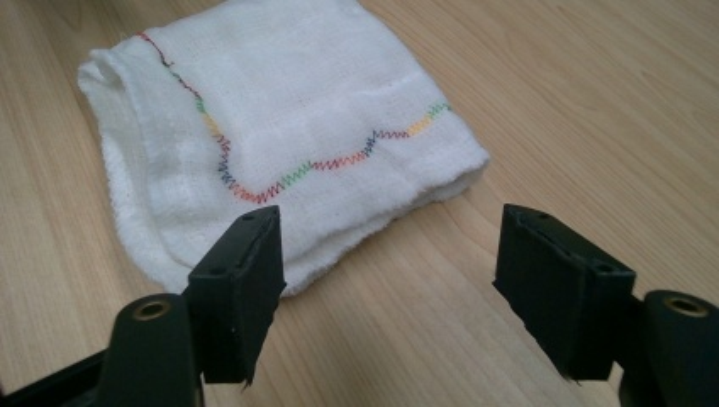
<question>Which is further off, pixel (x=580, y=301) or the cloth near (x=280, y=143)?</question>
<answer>the cloth near (x=280, y=143)</answer>
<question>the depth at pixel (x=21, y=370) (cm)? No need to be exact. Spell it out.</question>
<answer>twelve centimetres</answer>
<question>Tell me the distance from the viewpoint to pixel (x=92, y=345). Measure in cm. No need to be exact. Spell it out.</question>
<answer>thirteen centimetres</answer>
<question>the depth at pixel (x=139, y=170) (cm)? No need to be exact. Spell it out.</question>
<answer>fourteen centimetres</answer>
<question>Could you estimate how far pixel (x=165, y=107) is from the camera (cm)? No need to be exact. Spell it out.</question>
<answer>fourteen centimetres</answer>
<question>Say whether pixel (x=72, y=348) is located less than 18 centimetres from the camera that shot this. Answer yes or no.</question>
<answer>yes</answer>
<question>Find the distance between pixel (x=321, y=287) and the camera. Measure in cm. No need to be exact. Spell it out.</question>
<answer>fifteen centimetres</answer>
